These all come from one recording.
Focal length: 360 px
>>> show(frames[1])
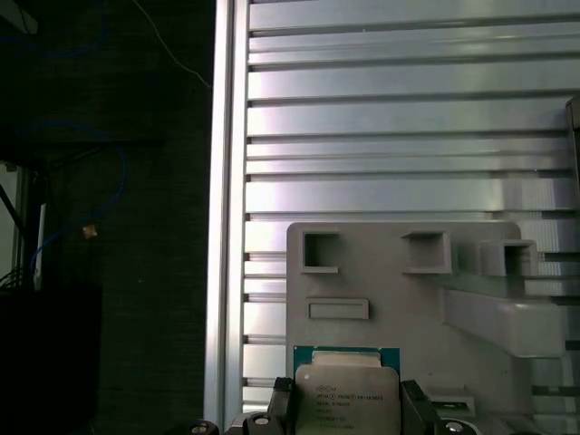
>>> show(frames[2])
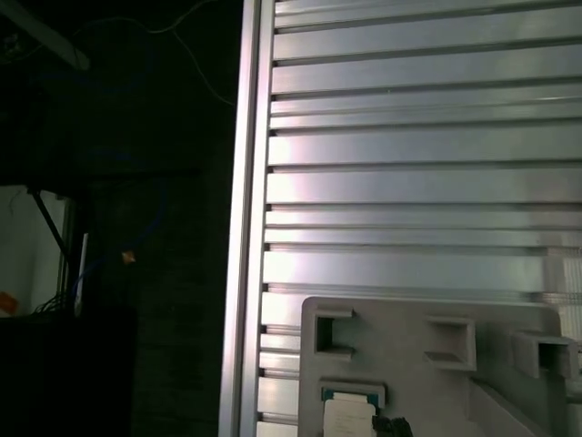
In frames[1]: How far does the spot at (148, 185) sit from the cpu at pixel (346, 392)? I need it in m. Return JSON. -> {"estimate_m": 1.312}
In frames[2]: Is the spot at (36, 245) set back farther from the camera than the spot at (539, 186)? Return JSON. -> {"estimate": true}
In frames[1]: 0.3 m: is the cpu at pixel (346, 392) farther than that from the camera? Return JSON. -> {"estimate": false}
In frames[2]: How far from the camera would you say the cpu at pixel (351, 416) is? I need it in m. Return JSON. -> {"estimate_m": 0.319}
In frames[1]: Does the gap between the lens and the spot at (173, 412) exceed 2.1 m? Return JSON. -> {"estimate": false}
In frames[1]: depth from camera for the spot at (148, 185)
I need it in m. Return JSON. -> {"estimate_m": 1.319}
